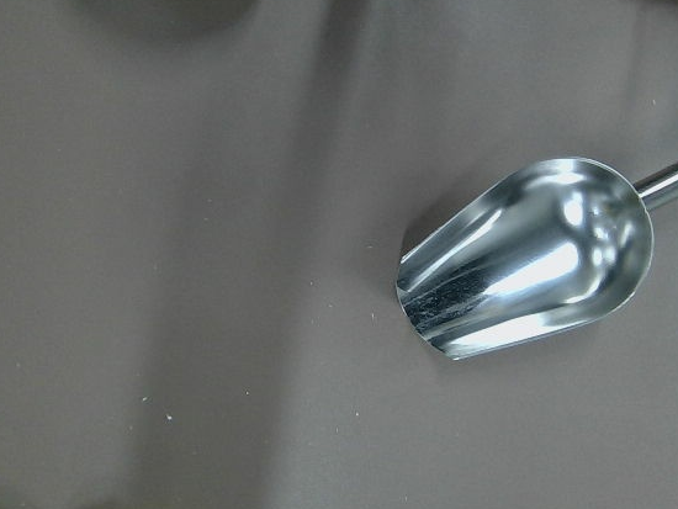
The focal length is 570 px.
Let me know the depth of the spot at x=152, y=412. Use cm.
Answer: 36.5cm
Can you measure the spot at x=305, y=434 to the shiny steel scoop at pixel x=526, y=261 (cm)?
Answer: 17.5cm
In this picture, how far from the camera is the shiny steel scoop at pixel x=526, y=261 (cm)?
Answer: 33.9cm
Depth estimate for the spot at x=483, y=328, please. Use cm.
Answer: 34.8cm
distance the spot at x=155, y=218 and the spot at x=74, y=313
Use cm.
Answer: 7.9cm
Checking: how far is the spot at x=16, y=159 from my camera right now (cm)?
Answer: 36.6cm
